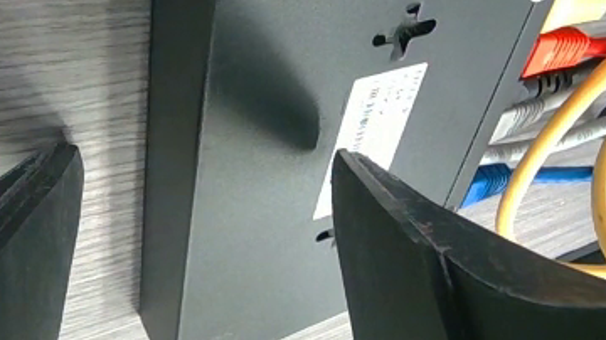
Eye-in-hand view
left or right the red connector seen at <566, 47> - Right.
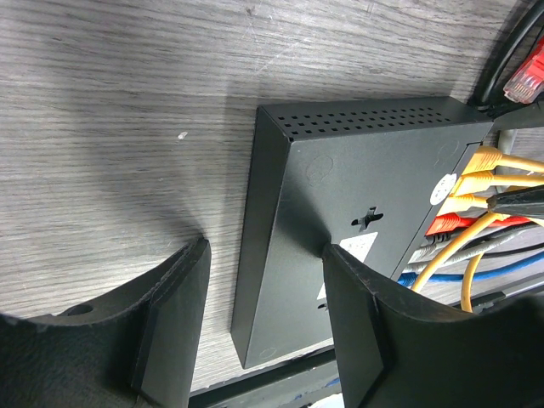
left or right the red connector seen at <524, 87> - Right.
